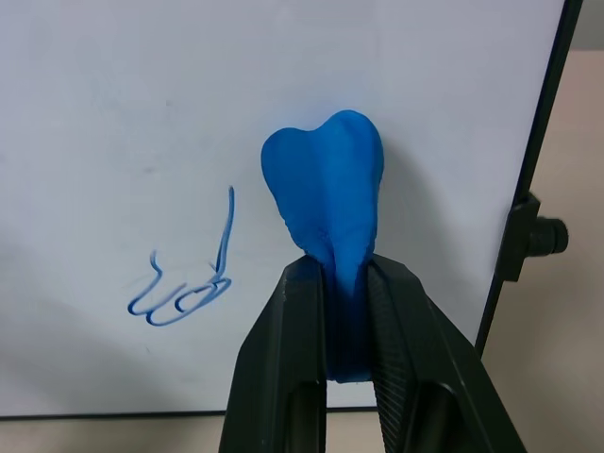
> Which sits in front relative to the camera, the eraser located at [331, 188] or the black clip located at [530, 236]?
The eraser.
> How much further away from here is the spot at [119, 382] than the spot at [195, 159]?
Approx. 0.072 m.
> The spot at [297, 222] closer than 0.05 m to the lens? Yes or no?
No.
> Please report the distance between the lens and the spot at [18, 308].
Approx. 0.160 m.
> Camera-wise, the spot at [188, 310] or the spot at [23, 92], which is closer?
The spot at [23, 92].
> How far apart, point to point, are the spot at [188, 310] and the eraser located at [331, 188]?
Approx. 0.099 m.
